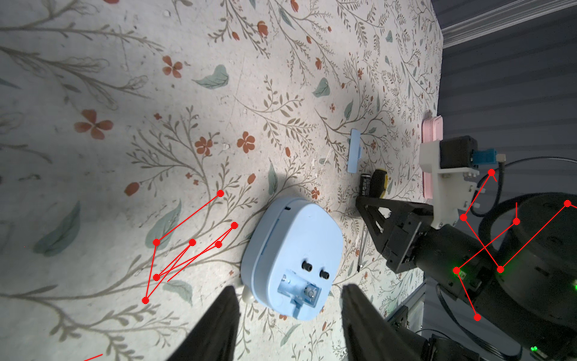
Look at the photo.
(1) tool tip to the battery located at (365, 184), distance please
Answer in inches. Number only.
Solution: 9.3
